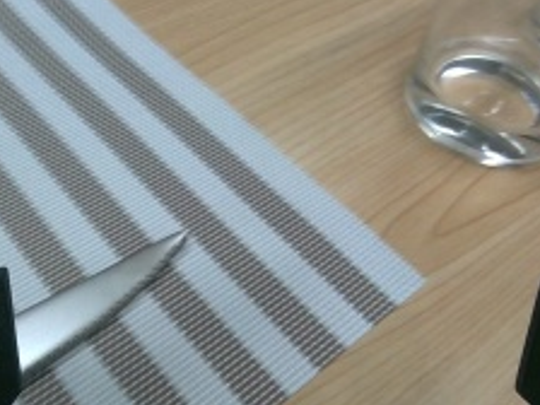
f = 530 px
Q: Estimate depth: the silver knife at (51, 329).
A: About 14.4 cm
